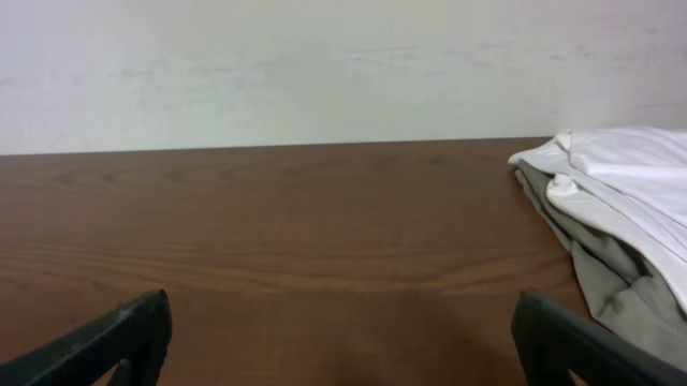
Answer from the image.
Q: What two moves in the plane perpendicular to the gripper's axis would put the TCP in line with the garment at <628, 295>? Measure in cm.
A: 21.6 cm to the right, 10.8 cm down.
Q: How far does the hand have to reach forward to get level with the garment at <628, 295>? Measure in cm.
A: Approx. 13.4 cm.
